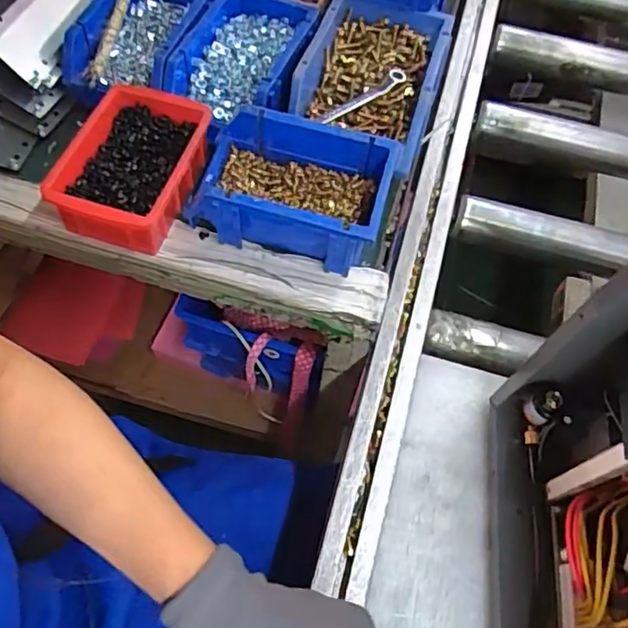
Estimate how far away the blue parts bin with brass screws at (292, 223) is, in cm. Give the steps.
Opposite edges: (204, 171), (383, 219)
True span ≈ 15.8 cm
Apparent span = √((383 - 204)² + (219 - 171)²) = 185 px
Focal length ≈ 580 px
Depth = focal length · true span / apparent span = 580 · 15.8 / 185 = 49.5 cm
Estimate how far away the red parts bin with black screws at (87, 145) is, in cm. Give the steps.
Opposite edges: (170, 94), (89, 237)
True span ≈ 14.6 cm
Apparent span = √((170 - 89)² + (237 - 94)²) = 164 px
Depth = focal length · true span / apparent span = 580 · 14.6 / 164 = 51.6 cm
